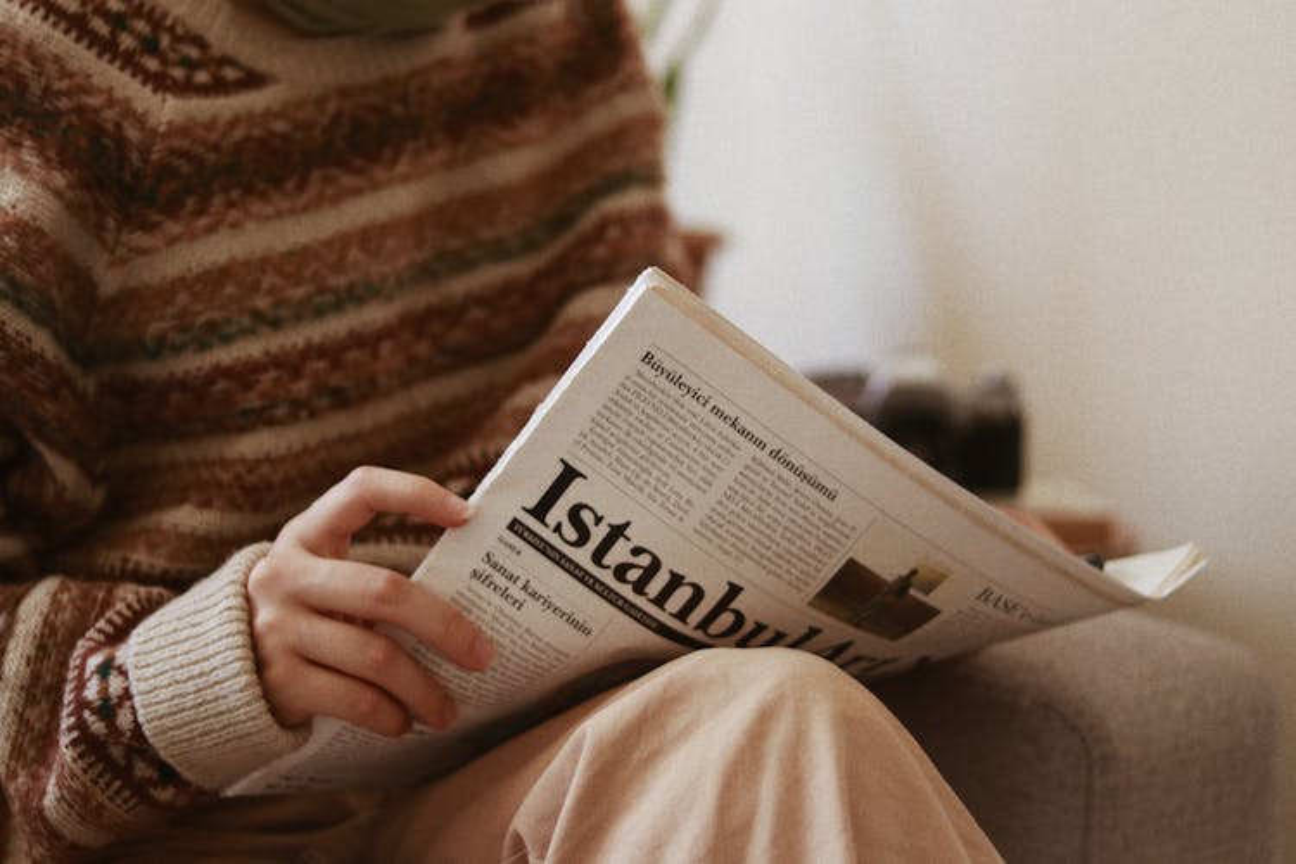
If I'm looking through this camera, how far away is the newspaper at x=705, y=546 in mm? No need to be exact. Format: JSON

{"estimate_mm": 709}

